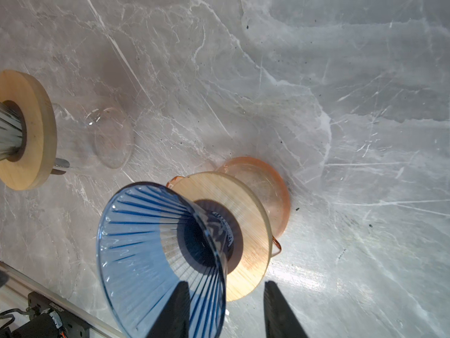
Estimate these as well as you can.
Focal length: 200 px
the wooden collar at x=40, y=130 vertical displacement from TCP boresight, wrist camera (centimetres):
up by 3.5
side shift to align with the wooden collar at x=40, y=130 (centimetres):
left by 18.3
the wooden collar at x=40, y=130 distance along gripper axis (centimetres):
13.7
